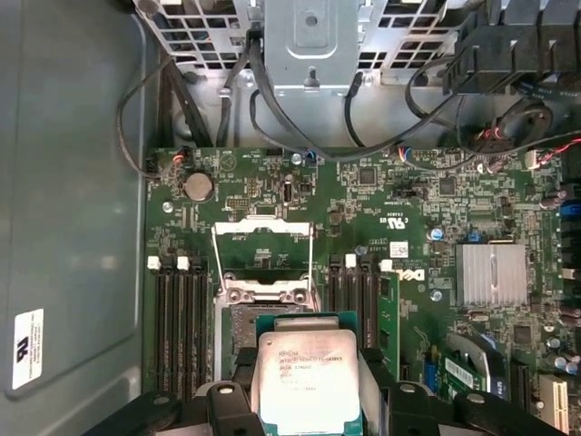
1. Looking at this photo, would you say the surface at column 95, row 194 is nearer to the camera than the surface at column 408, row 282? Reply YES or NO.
YES
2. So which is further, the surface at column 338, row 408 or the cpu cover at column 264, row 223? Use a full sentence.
When the surface at column 338, row 408 and the cpu cover at column 264, row 223 are compared by camera distance, the farther is the cpu cover at column 264, row 223.
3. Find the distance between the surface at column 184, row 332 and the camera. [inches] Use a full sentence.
The camera is separated from the surface at column 184, row 332 by 10.1 inches.
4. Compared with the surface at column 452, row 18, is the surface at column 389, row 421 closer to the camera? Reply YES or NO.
YES
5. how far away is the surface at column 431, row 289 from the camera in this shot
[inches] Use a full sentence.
The camera sees the surface at column 431, row 289 at a depth of 10.1 inches.
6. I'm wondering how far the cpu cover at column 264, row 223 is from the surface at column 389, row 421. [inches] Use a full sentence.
Measured in 3D, the distance from the surface at column 389, row 421 to the cpu cover at column 264, row 223 is 6.8 inches.
